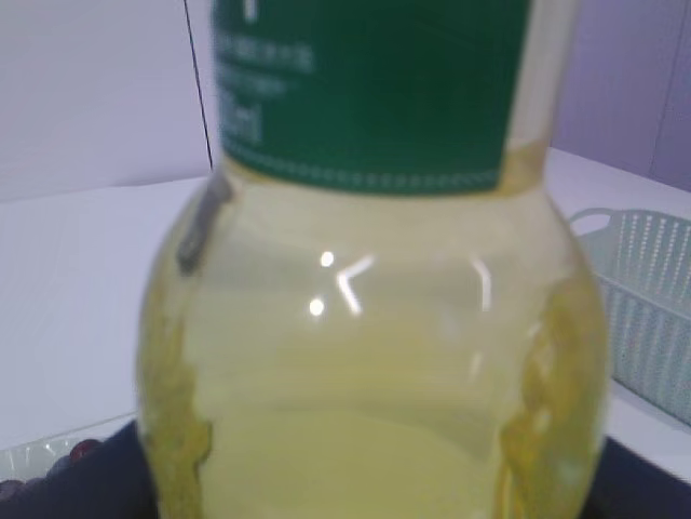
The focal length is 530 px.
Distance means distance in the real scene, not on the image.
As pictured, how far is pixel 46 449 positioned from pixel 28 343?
162 mm

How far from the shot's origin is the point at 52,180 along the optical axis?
2.797 feet

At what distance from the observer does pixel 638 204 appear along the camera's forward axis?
0.750 metres

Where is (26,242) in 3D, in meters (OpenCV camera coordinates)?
(-0.429, 0.001, 0.719)

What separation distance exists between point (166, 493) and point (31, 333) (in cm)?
54.4

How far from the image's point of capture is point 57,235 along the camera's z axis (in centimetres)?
73.7

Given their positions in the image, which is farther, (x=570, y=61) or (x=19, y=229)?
(x=570, y=61)

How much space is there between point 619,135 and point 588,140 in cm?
8.3

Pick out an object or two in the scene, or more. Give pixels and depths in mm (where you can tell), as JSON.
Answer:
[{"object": "basket", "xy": [648, 303], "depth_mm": 367}, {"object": "bottle", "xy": [367, 323]}]

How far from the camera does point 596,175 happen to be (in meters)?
0.859

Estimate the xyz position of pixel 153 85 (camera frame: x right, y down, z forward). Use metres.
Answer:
(-0.303, -0.246, 0.843)

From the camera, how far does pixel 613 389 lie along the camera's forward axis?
0.427 meters

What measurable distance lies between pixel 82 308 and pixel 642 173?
4.090 ft

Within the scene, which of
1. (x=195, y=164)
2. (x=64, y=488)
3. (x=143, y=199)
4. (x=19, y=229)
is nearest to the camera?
(x=64, y=488)

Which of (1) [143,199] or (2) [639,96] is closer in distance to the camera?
(1) [143,199]

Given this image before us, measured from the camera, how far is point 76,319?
1.804 feet

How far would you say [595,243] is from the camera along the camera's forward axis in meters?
0.501

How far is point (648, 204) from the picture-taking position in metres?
0.749
